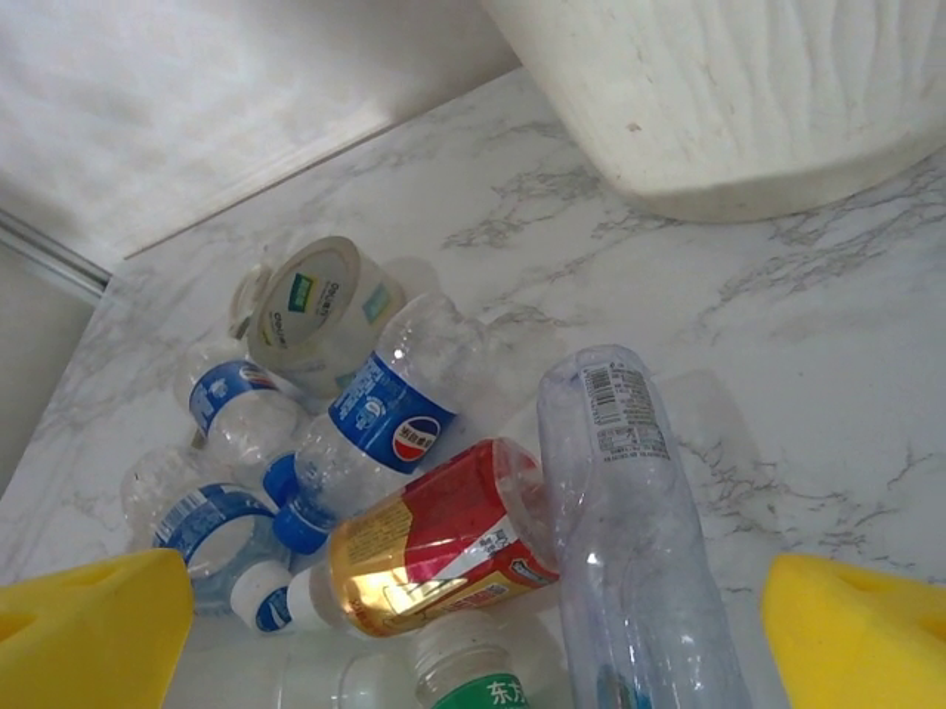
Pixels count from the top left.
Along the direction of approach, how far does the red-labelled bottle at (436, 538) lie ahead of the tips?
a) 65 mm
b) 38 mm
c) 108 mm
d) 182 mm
c) 108 mm
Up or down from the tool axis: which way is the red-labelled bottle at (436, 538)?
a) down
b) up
a) down
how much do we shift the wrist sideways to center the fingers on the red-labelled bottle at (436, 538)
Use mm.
16 mm left
